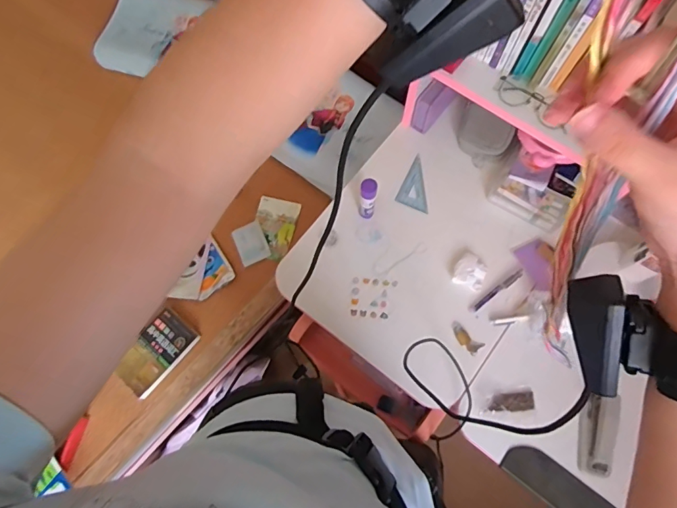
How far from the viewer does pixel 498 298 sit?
2.731 feet

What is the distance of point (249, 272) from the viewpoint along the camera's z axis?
1.030m

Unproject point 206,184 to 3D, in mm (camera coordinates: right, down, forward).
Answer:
(-72, -38, 247)

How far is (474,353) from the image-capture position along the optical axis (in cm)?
80.1

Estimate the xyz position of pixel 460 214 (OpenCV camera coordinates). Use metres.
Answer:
(0.237, -0.077, 0.875)

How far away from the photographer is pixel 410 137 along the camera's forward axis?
3.108 feet

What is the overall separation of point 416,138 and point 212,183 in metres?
0.763

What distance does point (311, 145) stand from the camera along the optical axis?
42.33 inches

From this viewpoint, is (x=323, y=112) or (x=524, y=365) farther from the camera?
(x=323, y=112)

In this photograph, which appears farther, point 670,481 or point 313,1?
point 670,481

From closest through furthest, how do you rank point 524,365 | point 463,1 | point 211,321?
point 463,1 → point 524,365 → point 211,321

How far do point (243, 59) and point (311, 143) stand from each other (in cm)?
86.9

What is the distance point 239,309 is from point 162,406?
0.255 m

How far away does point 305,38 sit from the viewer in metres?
0.211

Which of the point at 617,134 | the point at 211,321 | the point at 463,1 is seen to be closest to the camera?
the point at 617,134

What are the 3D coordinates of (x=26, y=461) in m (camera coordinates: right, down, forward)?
(-0.135, 0.089, 0.194)

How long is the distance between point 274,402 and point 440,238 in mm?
494

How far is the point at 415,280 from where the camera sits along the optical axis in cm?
84.0

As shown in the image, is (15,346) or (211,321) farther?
(211,321)

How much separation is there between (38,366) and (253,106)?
0.538 ft

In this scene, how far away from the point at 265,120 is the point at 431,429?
742 millimetres

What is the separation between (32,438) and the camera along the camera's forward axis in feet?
0.634

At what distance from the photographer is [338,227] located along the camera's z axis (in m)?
0.874
